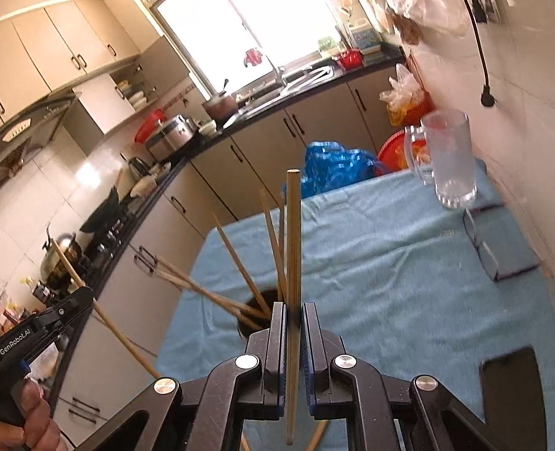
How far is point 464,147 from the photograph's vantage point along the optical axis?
0.307 m

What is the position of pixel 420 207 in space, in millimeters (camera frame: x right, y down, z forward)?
(253, -34, 420)

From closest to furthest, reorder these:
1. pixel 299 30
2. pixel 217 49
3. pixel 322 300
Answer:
pixel 322 300
pixel 299 30
pixel 217 49

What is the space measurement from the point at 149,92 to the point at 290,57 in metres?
1.164

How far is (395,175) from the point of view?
0.511 m

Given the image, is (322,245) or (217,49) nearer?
(322,245)

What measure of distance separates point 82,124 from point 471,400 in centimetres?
201.5

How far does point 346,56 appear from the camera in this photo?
1159 mm

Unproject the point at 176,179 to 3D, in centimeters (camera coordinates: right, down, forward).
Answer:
(-60.9, -28.4, 149.5)

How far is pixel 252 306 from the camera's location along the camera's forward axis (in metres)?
0.324

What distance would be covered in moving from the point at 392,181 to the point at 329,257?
218mm

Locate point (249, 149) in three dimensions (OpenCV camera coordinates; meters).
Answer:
(-0.171, -0.453, 1.522)

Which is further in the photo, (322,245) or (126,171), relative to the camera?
(126,171)

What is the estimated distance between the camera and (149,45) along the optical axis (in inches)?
60.00

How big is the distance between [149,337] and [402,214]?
114.6 cm

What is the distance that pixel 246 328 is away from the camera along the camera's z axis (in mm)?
309

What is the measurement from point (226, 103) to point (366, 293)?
1.714m

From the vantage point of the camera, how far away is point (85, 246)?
4.283 feet

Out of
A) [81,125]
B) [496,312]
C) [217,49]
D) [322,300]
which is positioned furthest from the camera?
[217,49]

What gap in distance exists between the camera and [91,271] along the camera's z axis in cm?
103.5

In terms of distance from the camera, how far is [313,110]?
51.14 inches

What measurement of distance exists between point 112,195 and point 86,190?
47.0 cm

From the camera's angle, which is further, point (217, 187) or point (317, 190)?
point (217, 187)
